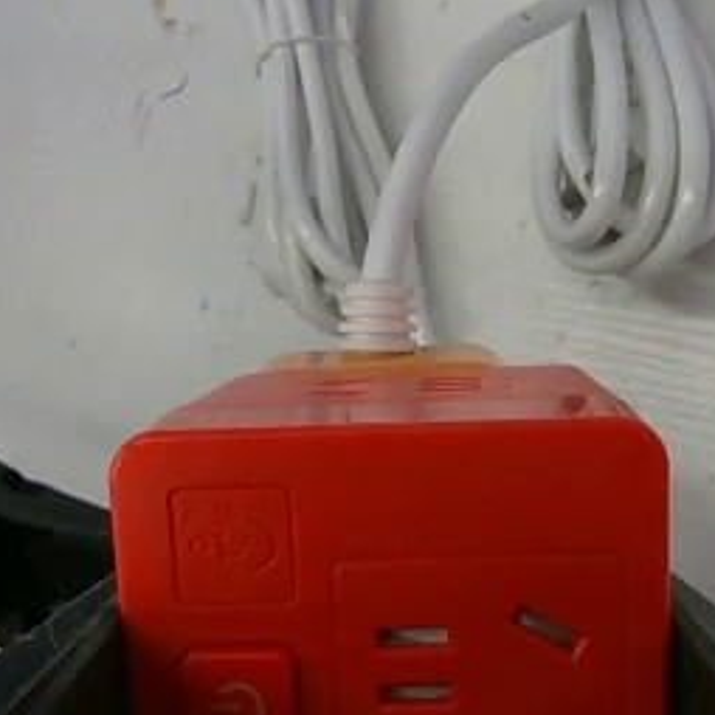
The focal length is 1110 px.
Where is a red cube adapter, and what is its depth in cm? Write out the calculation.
Pixel: (395, 564)
Edge pixels: (127, 652), (665, 644)
Span in the image = sqrt((665 - 127)^2 + (652 - 644)^2) = 538 px
Physical span: about 5.7 cm
Distance = focal length * physical span / span in the image = 1110 * 5.7 / 538 = 11.8 cm
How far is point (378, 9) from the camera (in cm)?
37.1
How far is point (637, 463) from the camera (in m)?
0.113
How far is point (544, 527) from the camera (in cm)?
11.4
